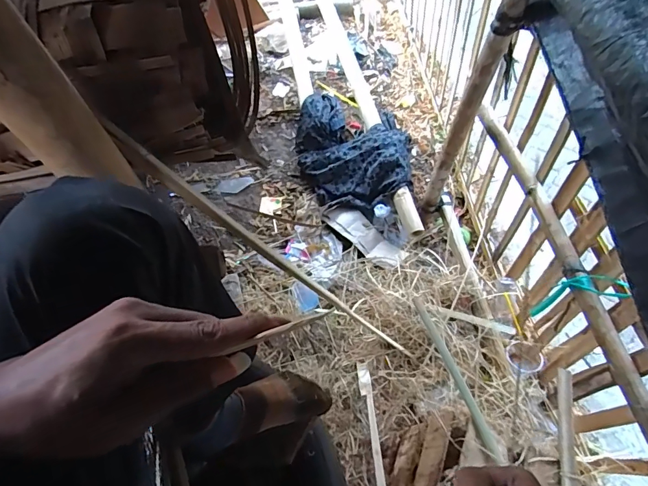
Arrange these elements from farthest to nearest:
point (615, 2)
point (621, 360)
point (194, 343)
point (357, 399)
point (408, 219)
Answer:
point (408, 219), point (357, 399), point (621, 360), point (615, 2), point (194, 343)

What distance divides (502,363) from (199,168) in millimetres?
1126

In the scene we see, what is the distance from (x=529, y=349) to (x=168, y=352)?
111.5cm

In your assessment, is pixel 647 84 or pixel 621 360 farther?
pixel 621 360

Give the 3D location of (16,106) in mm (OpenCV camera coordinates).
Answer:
(-311, -138, 407)

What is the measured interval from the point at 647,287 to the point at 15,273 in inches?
25.96

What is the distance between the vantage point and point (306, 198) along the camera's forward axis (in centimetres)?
139.1

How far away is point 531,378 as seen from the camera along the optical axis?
1.06m

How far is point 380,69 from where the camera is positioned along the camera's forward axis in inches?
68.18

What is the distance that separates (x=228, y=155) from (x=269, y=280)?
0.54 m

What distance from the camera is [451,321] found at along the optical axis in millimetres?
1101

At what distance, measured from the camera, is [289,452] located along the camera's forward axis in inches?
24.24

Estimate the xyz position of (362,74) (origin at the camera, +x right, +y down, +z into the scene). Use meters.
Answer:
(0.165, -0.720, 1.725)

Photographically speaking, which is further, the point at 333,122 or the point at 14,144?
the point at 333,122

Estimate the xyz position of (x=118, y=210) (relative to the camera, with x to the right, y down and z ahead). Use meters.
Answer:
(-0.130, -0.021, 0.254)

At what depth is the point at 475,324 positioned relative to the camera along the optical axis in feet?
3.59

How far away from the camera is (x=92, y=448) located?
20.2 centimetres

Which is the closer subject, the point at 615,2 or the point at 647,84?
the point at 647,84

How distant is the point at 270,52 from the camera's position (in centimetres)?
175.6

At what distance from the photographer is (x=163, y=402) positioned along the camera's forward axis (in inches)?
8.26

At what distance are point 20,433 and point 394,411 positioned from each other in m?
0.94

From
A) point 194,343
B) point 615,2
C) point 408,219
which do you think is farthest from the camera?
point 408,219

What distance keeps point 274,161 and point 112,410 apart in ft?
4.48
